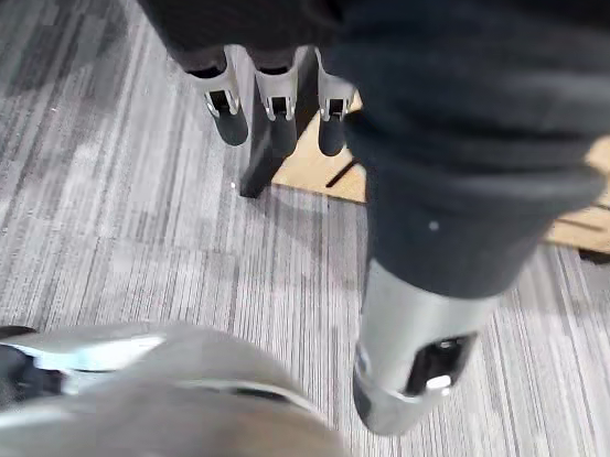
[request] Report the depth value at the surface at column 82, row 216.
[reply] 60.4 centimetres
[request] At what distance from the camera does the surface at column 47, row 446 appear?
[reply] 15.3 centimetres
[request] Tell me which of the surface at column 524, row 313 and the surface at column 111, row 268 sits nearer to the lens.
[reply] the surface at column 111, row 268
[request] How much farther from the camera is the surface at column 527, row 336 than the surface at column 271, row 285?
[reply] 18.1 centimetres
